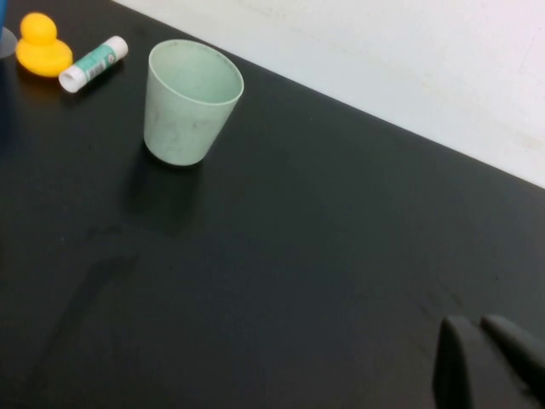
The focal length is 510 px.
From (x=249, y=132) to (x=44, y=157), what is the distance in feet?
0.66

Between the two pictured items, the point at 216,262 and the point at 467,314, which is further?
the point at 467,314

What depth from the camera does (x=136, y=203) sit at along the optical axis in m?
0.42

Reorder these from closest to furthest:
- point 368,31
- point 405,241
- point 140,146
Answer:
point 140,146 → point 405,241 → point 368,31

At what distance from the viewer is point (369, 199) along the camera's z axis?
21.01 inches

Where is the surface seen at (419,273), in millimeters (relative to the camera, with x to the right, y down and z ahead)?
(146, 60, 492)

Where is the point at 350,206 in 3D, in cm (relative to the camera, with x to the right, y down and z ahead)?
(8.5, -0.4, 51.6)

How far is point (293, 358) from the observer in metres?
0.39

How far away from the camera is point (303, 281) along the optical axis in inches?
17.10

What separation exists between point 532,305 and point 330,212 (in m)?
0.23

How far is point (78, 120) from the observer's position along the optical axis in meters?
0.46

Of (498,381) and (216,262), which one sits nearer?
(498,381)

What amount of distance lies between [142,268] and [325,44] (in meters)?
0.35

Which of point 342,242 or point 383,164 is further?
point 383,164

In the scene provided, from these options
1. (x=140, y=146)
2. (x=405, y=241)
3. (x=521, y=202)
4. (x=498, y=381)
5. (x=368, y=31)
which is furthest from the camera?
(x=521, y=202)

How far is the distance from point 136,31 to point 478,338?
55.1cm

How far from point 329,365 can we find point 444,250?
0.20m

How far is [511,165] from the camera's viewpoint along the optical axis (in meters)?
0.66

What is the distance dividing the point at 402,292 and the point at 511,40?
299 millimetres

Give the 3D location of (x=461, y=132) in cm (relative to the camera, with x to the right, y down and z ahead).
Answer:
(24.1, -9.7, 63.9)

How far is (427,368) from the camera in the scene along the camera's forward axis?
42.6cm

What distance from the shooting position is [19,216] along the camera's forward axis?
376 mm

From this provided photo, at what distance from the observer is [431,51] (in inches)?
22.56
